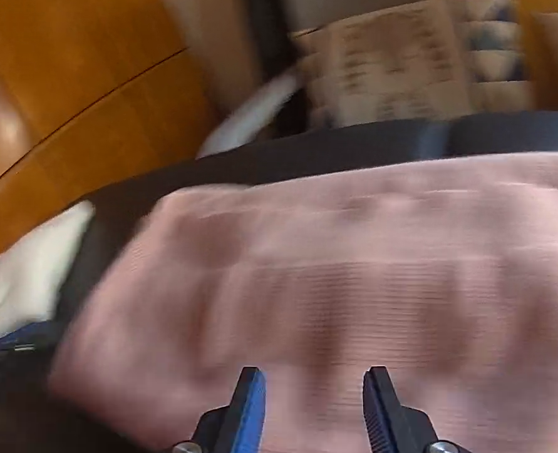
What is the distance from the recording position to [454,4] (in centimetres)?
64.2

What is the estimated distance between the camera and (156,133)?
4.094 ft

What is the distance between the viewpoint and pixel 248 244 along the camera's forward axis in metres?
0.25

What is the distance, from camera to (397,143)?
0.40 metres

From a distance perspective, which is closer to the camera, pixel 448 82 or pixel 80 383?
pixel 80 383

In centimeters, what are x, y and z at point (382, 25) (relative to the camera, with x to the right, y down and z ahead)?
(21.3, -44.5, 73.9)

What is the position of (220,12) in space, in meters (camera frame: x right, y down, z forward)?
(-0.223, -0.788, 1.248)

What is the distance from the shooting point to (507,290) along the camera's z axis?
5.58 inches

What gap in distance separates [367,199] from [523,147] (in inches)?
7.85

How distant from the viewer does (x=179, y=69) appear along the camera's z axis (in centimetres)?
133.5

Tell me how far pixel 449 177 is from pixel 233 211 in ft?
0.52

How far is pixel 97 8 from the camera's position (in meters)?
1.01

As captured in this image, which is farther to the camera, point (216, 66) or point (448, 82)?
point (216, 66)

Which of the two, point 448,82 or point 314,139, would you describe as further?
point 448,82

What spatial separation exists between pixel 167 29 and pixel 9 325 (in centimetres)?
125.2

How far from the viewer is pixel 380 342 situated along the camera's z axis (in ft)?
0.51

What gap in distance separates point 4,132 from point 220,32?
2.754 ft
